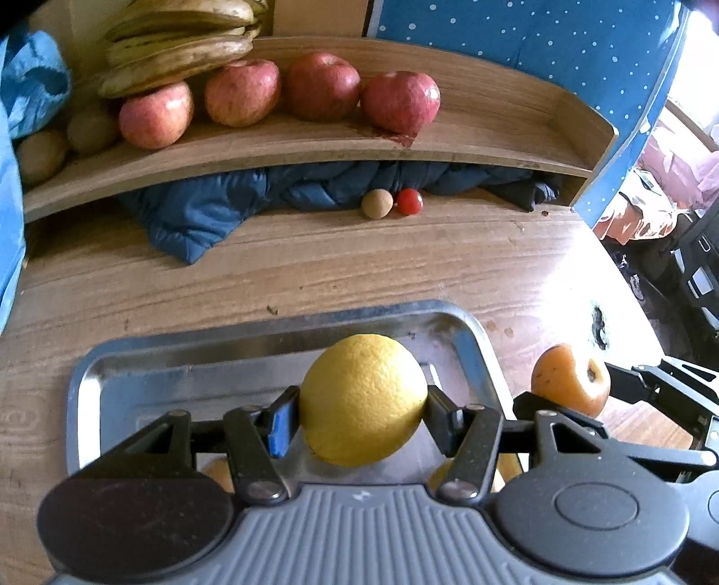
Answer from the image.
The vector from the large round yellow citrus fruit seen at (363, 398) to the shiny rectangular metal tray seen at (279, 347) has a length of 0.11 meters.
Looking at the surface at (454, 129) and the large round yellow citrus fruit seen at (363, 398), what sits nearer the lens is the large round yellow citrus fruit seen at (363, 398).
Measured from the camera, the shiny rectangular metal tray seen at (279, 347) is 0.22 meters away.
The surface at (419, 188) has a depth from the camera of 0.32 meters.
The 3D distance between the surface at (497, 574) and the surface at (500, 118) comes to 0.44 meters.
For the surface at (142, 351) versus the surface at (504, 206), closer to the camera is the surface at (142, 351).
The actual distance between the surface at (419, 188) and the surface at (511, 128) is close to 0.16 meters.
